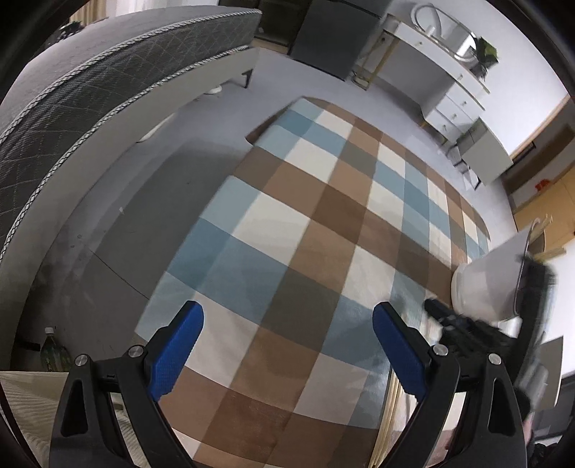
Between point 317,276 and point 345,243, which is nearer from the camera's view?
point 317,276

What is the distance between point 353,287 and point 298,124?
25.9 centimetres

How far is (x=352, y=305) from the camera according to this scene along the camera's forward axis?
0.22 m

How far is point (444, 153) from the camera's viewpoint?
137.1cm

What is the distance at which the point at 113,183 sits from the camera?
20.79 inches

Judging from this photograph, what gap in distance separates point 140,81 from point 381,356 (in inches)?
29.09

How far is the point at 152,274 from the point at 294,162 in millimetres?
446

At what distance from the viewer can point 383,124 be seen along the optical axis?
117.6cm

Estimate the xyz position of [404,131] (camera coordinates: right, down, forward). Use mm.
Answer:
(825, -798, 1244)

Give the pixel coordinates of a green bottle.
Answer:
(52, 353)

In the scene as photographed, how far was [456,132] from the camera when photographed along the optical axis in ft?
4.07

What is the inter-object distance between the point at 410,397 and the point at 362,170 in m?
0.32

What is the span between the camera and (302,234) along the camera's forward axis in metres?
0.23

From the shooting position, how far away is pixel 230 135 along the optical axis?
73.8cm

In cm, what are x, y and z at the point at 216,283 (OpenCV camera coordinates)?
(-6.3, 3.3, 18.9)

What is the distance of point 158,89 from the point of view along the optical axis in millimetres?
424

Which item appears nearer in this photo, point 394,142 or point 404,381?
point 404,381

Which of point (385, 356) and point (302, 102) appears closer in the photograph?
point (385, 356)
